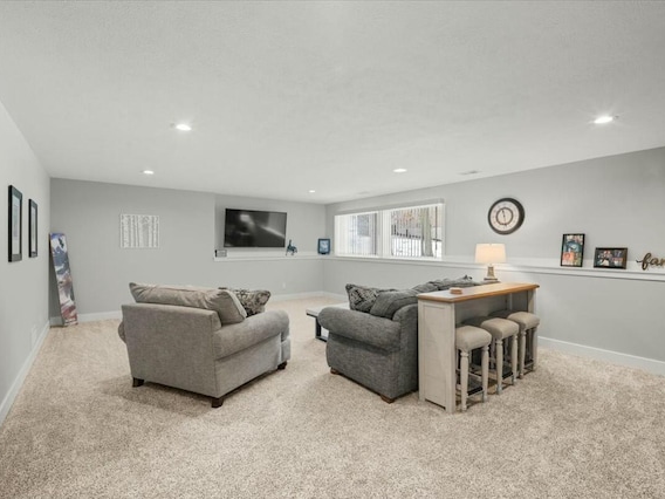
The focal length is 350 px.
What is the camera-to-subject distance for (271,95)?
2393mm

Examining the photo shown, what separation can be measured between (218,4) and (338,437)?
2469 mm

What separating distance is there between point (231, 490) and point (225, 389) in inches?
39.9

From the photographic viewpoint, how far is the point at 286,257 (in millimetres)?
7817

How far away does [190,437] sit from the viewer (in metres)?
2.32

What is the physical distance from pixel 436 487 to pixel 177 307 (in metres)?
2.24

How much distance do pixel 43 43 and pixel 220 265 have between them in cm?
533

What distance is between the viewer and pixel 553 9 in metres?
1.48

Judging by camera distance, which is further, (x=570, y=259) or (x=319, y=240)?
(x=319, y=240)

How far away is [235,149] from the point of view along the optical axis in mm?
3733

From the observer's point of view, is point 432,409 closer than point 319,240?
Yes

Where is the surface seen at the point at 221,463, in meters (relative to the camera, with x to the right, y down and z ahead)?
(-0.64, 1.24, 2.05)

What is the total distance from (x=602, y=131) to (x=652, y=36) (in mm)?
1620

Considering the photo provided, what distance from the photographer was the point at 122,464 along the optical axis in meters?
2.05

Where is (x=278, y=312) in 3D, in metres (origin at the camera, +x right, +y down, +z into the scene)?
(-0.52, 0.61, 3.42)

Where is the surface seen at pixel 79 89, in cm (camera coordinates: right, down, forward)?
(-166, -105, 235)

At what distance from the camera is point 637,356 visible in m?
3.60

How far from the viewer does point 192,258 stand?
6632 mm

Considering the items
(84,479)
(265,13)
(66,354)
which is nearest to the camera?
(265,13)

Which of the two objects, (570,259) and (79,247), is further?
(79,247)

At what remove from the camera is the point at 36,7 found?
1552mm

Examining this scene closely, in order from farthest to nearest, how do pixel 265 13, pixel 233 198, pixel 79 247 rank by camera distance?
pixel 233 198 → pixel 79 247 → pixel 265 13

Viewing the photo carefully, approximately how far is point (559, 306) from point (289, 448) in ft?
12.1
